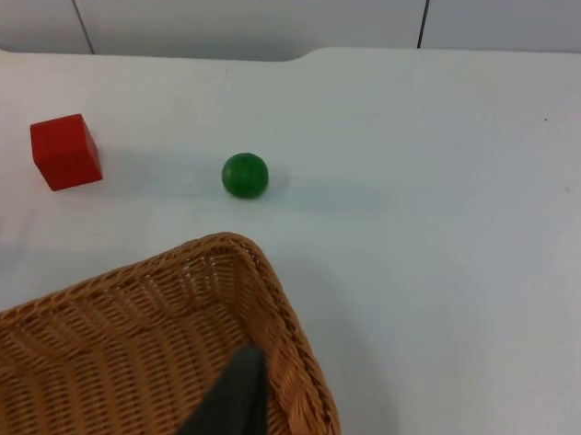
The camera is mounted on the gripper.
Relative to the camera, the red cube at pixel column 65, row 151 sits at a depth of 52.6 centimeters.
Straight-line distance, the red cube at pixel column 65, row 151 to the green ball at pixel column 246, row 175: 16.8 centimeters.
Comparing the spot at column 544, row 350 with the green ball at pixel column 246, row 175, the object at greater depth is the green ball at pixel column 246, row 175.
